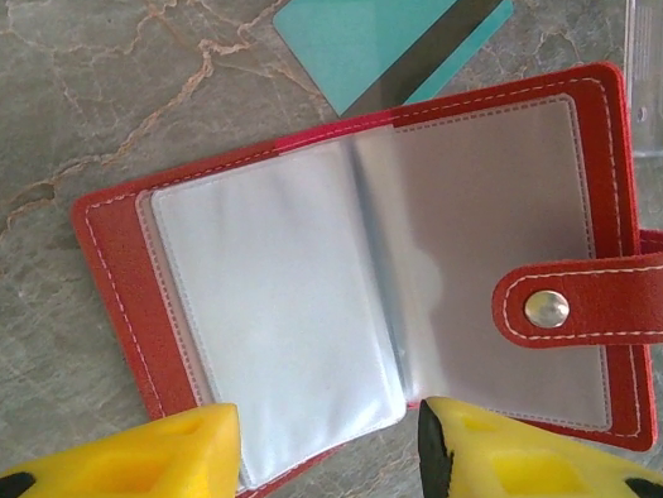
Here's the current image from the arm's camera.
### how far away is the open card holder @ (114, 239) from the camera in this shot
about 12.3cm

### Estimate the distance from the camera to the spot at (288, 354).
about 14.8cm

### Estimate the camera's range to the spot at (560, 463).
about 6.9cm

### Measure how far the teal card @ (398, 18) and the open card holder @ (114, 239) are from each other.
about 11.3cm

